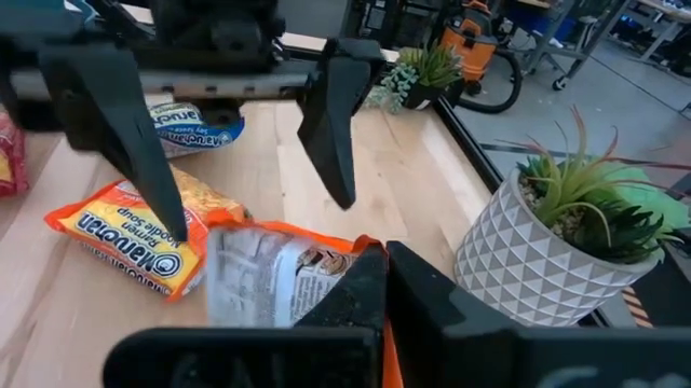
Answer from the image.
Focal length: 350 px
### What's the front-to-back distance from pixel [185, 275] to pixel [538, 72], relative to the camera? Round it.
Looks like 137 inches.

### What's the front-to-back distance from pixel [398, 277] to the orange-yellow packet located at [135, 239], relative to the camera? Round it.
Looks like 8 inches.

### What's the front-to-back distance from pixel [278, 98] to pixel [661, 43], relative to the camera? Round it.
Looks like 161 inches.

